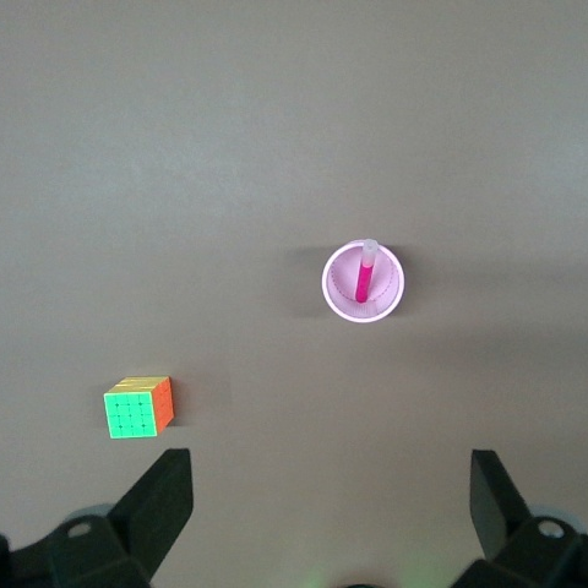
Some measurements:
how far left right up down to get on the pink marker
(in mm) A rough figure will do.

Shift 19mm to the right and 89mm up.

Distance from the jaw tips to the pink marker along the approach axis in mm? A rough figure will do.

The pink marker: 353mm.

